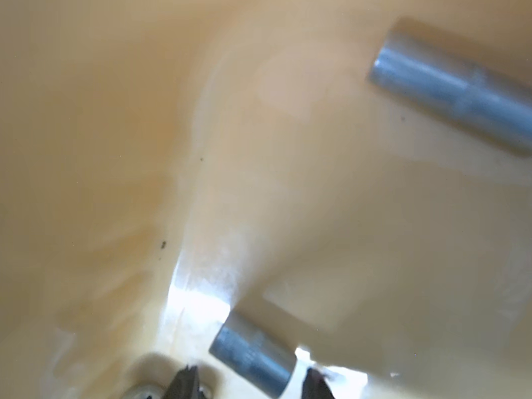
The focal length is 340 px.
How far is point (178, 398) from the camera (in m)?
0.08
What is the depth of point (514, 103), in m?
0.07
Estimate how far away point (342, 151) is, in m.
0.09
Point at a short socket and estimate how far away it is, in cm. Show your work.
Position in the image: (250, 362)
Endpoints: (218, 331), (290, 379)
Span in pixels = √((290 - 218)² + (379 - 331)²) = 87 px
Physical span ≈ 2.6 cm
Distance = focal length × physical span / span in pixels = 340 × 2.6 / 87 = 10.2 cm
